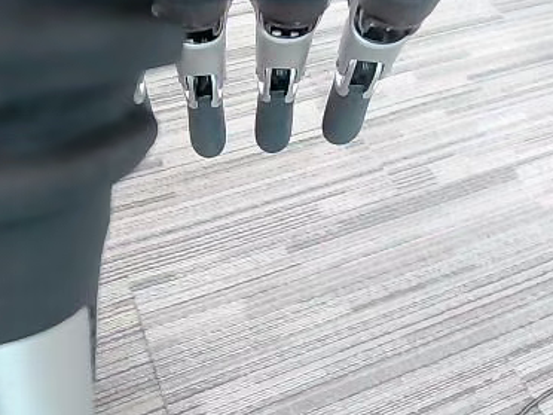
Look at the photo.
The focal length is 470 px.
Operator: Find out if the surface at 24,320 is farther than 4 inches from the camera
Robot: No
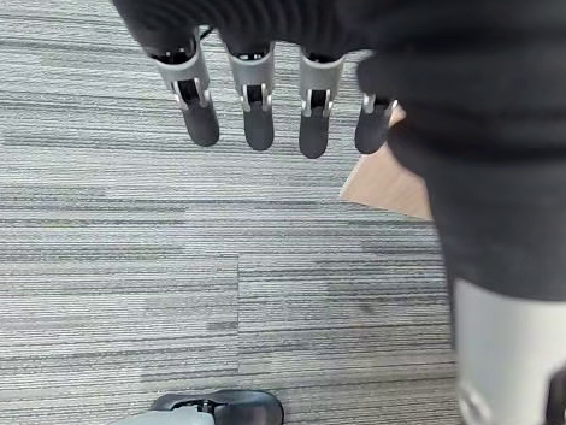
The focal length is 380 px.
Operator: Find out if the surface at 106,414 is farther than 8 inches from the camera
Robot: Yes
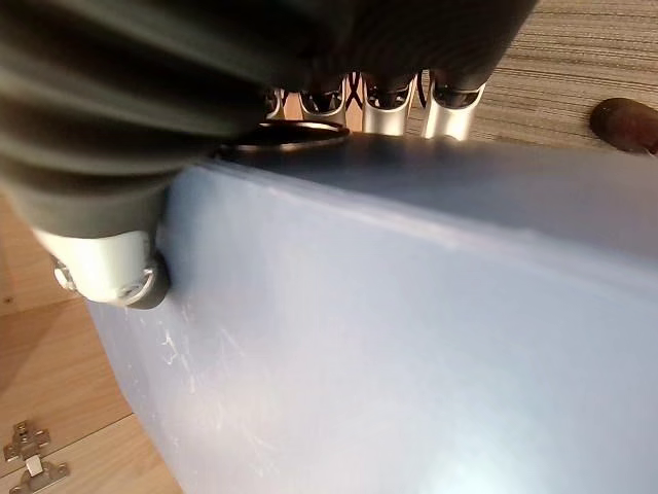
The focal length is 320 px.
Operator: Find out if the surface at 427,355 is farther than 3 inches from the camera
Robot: No
